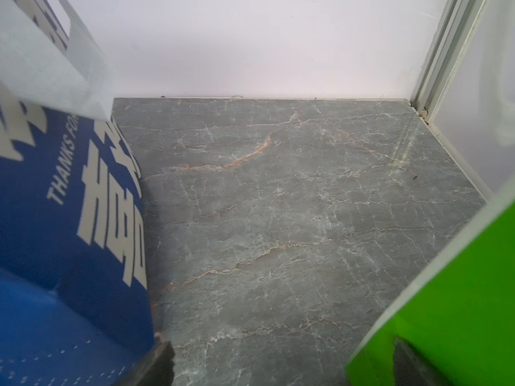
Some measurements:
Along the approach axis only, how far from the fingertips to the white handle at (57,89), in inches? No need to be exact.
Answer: 2 inches
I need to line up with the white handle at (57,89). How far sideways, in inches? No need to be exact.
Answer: left: 4 inches
